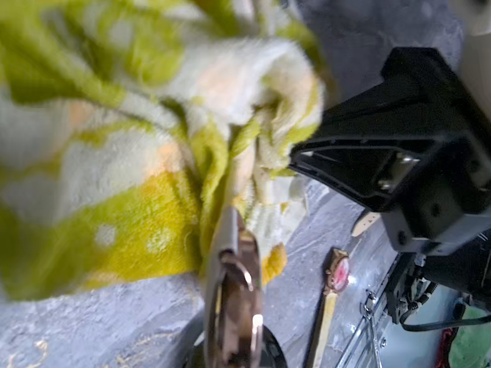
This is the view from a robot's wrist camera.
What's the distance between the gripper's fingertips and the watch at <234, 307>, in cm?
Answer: around 3.7 cm
